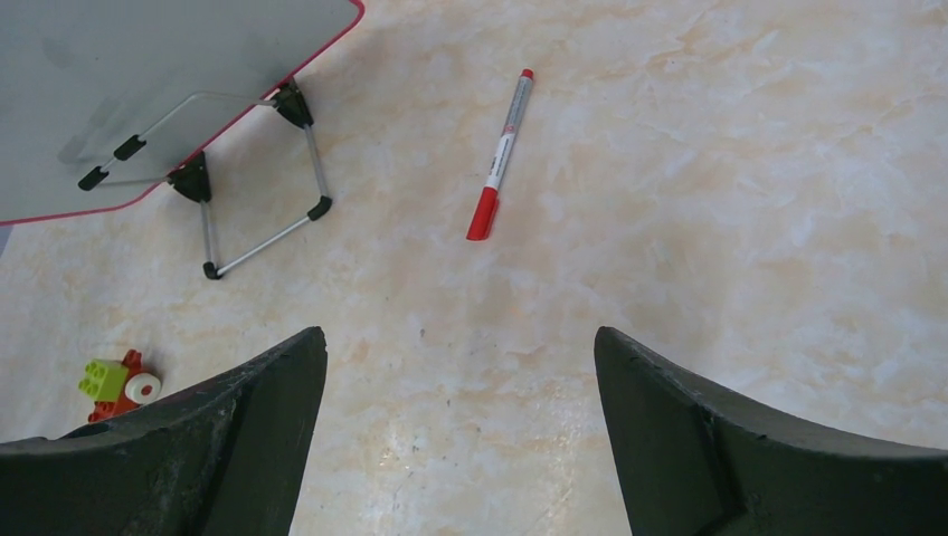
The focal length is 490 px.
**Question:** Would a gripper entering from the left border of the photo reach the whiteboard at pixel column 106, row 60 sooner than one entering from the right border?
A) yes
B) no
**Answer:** A)

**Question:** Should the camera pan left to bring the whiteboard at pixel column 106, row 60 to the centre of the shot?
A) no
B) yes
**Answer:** B)

